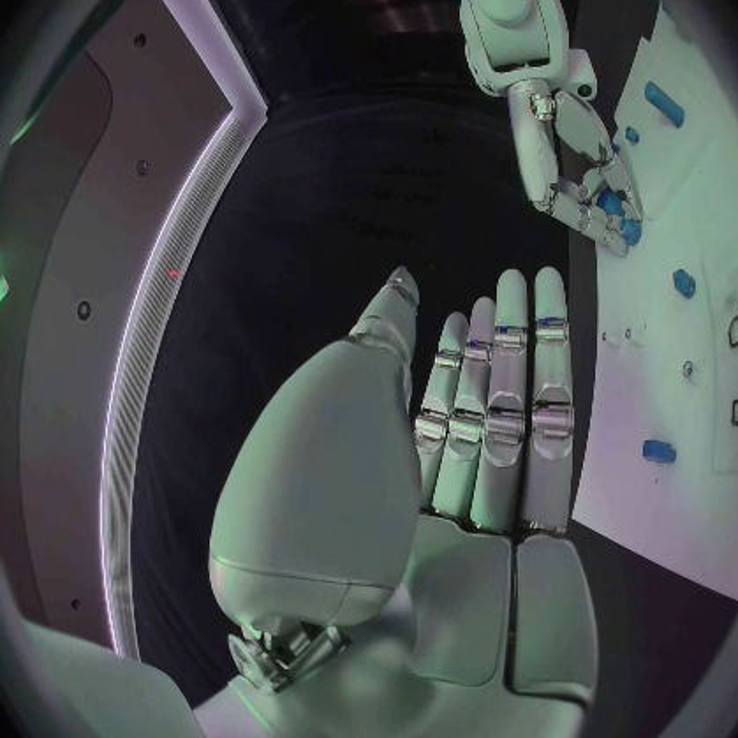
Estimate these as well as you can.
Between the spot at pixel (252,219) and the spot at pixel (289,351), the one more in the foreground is the spot at pixel (289,351).
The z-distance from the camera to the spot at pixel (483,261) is 22.4 inches.
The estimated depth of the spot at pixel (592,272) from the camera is 8.7 inches.
